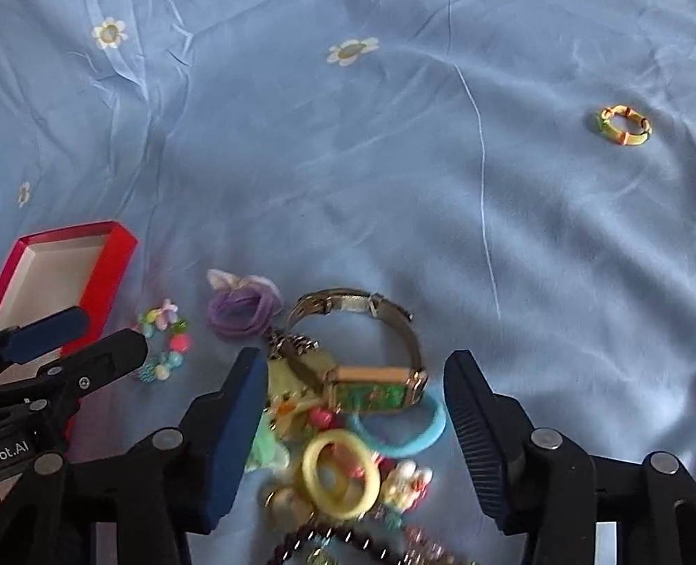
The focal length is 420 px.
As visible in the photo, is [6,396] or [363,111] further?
[363,111]

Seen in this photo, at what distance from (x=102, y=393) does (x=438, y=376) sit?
217 mm

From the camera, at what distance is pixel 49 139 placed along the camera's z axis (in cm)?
49.2

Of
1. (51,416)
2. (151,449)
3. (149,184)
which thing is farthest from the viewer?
(149,184)

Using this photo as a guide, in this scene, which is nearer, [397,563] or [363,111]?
[397,563]

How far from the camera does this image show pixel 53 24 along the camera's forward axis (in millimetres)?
382

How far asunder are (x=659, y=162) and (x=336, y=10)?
0.309 meters

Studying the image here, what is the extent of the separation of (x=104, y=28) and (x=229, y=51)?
188 millimetres

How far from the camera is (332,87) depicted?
0.291m

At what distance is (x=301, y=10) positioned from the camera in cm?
34.9

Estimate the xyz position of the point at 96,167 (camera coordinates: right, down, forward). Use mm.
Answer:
(-324, -141, 461)

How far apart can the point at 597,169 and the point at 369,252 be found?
4.72 inches

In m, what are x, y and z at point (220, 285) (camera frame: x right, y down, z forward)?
(-0.070, 0.002, 0.226)

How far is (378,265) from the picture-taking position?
0.202 meters

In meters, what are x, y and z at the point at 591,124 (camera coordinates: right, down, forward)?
(0.128, -0.080, 0.184)

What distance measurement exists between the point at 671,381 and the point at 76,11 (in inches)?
25.65

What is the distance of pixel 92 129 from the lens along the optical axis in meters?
0.460

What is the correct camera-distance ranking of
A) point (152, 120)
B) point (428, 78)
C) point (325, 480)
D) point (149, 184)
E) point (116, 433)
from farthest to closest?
point (152, 120)
point (149, 184)
point (428, 78)
point (116, 433)
point (325, 480)

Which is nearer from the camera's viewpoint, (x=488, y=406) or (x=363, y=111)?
(x=488, y=406)

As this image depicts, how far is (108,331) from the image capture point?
11.08 inches

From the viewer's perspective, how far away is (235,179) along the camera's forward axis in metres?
0.290

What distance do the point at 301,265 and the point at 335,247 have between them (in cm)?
2.1

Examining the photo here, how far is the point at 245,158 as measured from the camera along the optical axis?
295 millimetres
